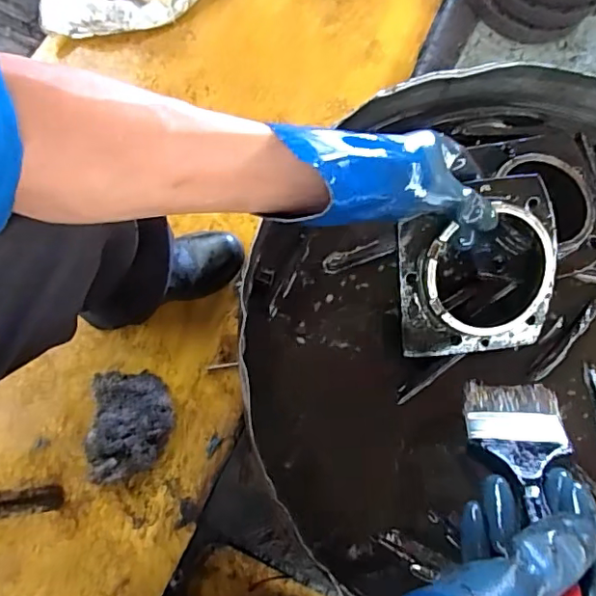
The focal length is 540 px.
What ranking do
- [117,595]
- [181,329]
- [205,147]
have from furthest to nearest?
[181,329] → [117,595] → [205,147]

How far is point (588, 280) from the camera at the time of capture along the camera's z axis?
1.843 feet

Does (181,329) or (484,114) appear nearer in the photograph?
(484,114)

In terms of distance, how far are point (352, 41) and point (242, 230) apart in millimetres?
492

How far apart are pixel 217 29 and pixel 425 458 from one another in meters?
0.951

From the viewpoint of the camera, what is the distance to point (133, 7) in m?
1.069

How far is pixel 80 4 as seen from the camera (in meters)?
1.034

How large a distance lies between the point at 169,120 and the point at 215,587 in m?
0.680

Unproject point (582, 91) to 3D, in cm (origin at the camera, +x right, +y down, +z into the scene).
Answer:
(31.2, -22.8, 59.4)

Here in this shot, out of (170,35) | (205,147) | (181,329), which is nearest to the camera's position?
(205,147)

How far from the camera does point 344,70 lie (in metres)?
1.126

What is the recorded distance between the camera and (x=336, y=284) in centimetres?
54.7

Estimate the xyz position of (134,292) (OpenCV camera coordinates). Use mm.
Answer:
(-211, -7, 698)

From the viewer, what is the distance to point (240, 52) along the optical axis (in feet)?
3.685

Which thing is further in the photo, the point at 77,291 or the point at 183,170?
the point at 77,291

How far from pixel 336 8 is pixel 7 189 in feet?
3.305

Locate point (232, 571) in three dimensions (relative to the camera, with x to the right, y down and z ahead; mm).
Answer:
(-95, 398, 787)

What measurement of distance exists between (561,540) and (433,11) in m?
1.147

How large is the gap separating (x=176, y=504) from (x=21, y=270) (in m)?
0.513

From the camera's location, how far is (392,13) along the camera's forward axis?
1130mm

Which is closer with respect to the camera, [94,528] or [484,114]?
[484,114]

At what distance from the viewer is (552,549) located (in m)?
0.277

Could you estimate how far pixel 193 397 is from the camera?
86.6 centimetres
